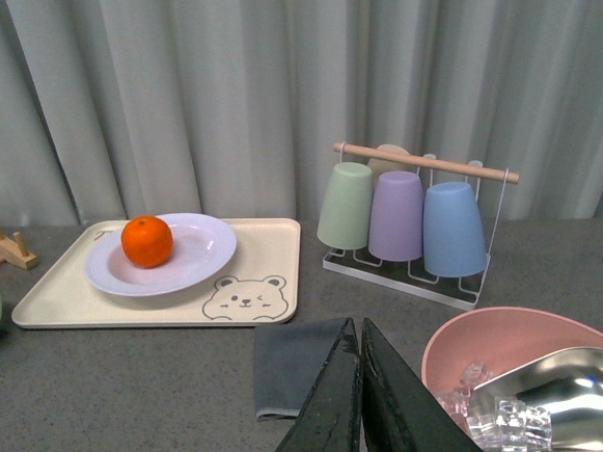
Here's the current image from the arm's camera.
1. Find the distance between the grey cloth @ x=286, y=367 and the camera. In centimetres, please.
46.6 centimetres.
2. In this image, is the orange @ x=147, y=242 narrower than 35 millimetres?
No.
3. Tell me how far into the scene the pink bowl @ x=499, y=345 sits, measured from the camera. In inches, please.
16.4 inches.
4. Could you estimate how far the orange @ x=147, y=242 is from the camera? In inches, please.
24.3 inches.
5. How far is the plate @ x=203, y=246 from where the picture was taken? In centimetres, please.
70.4 centimetres.
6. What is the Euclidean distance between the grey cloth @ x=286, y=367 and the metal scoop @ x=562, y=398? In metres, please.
0.268 metres.
